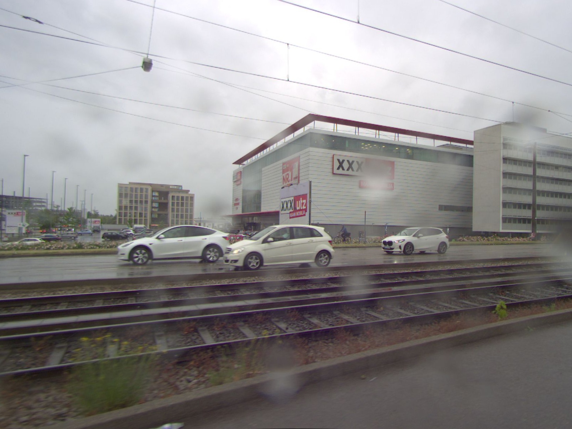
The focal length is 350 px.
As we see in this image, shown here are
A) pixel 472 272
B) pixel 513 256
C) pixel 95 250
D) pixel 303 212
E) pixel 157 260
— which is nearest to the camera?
pixel 472 272

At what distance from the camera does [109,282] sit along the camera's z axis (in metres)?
9.56

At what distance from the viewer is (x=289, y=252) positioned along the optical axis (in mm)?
12859

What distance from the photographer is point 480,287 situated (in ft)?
29.5

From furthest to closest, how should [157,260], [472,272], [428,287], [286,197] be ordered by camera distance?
[286,197], [157,260], [472,272], [428,287]

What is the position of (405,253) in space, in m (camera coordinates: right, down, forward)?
(6.80, 2.12, 19.69)

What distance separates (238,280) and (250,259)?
2055 millimetres

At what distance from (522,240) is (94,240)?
42.7 metres

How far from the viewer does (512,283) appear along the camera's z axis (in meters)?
9.65

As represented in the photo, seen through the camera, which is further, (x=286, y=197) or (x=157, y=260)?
(x=286, y=197)

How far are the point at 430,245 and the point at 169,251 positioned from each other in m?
14.8

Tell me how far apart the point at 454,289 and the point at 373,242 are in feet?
73.6

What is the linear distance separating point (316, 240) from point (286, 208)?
25805 millimetres

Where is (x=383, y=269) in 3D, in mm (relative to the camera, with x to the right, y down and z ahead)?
(3581, 1931, 12859)

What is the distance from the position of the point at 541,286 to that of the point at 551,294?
1.97m

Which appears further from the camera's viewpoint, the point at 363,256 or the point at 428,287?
the point at 363,256

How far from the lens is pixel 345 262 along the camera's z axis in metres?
12.5

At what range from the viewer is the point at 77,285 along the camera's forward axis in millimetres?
9216

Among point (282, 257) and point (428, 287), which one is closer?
point (428, 287)

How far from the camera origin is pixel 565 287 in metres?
9.68

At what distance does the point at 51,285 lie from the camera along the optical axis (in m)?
9.07

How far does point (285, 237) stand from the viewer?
12.7m

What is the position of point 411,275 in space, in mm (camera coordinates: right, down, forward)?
(4221, 1969, 11663)
